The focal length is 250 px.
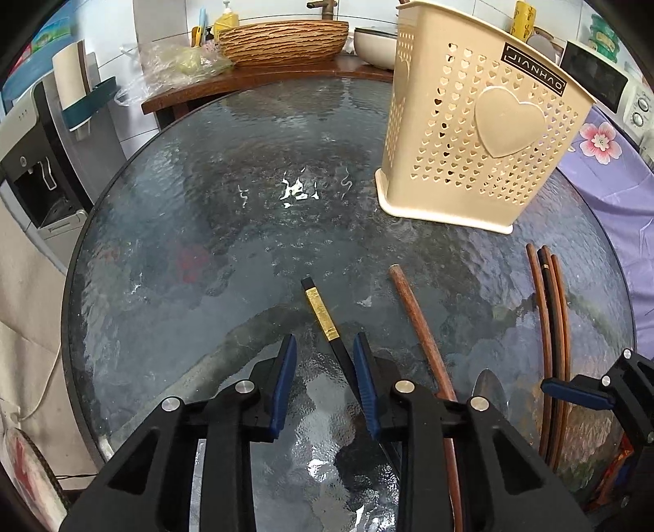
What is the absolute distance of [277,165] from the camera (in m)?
0.22

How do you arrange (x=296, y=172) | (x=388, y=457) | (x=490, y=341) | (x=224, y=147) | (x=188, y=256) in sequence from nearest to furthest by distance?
(x=388, y=457) → (x=490, y=341) → (x=188, y=256) → (x=296, y=172) → (x=224, y=147)

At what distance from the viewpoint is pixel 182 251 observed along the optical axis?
16.4cm

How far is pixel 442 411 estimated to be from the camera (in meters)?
0.07

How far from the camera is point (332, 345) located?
0.13 metres

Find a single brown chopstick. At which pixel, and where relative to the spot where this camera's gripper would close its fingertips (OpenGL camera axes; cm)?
(417,323), offset (5.3, 0.7, -0.7)

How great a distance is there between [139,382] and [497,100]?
0.885ft

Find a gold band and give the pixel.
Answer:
(323, 315)

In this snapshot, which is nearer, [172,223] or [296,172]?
[172,223]

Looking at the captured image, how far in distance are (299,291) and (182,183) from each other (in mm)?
170

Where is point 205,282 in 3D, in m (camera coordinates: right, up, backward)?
(-0.079, -0.005, -0.151)

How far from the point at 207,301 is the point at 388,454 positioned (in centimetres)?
13.8

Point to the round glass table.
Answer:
(204, 246)

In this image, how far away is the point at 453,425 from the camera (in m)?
0.06

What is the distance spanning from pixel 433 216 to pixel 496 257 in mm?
65

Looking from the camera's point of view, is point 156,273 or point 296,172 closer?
point 156,273

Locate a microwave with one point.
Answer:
(605, 82)

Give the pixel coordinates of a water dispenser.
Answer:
[37,164]

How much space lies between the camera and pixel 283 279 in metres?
0.15

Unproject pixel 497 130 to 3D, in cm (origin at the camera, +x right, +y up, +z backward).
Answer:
(10.5, 8.9, -10.8)

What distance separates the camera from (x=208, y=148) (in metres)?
0.24

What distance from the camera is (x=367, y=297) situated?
151 mm

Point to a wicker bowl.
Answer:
(282, 41)
